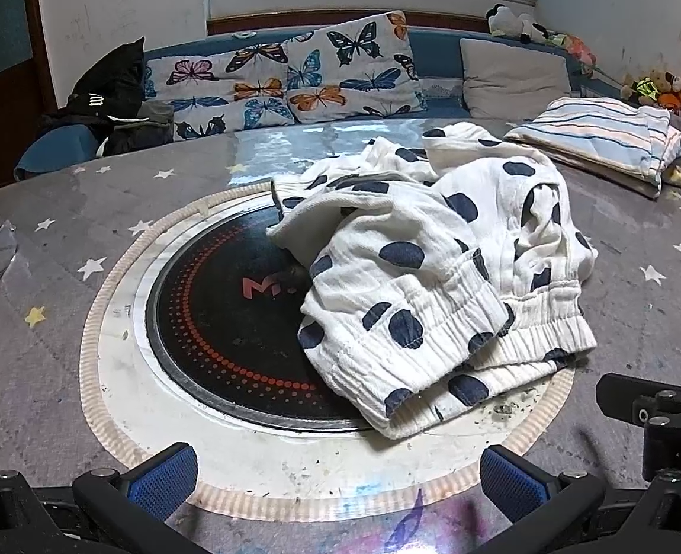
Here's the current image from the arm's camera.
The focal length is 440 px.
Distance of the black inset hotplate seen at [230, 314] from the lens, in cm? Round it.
26 cm
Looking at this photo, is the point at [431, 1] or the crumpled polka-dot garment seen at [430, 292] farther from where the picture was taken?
the point at [431, 1]
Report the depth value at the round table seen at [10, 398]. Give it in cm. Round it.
20 cm
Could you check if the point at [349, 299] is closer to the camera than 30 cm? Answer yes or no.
yes
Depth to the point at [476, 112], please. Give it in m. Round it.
1.90 m
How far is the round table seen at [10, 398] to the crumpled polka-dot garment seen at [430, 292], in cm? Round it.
25 cm
